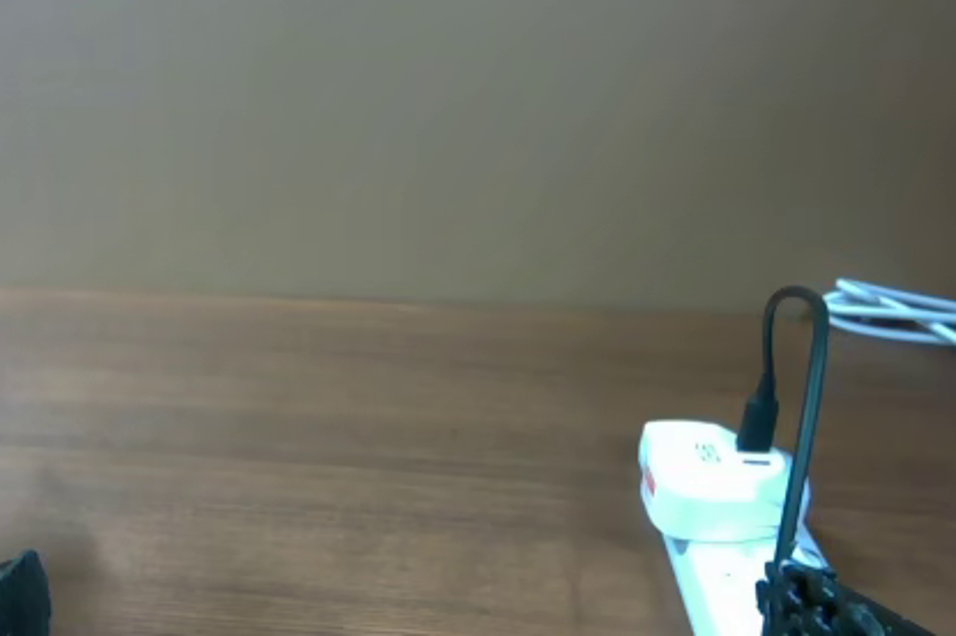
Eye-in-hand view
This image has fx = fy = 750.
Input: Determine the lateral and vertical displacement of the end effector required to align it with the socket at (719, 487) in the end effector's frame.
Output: right 139 mm and down 135 mm
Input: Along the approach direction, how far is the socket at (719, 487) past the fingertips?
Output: 205 mm
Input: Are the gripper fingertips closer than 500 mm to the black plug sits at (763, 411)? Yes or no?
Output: yes
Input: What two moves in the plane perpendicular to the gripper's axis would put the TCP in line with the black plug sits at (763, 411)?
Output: right 163 mm and down 108 mm
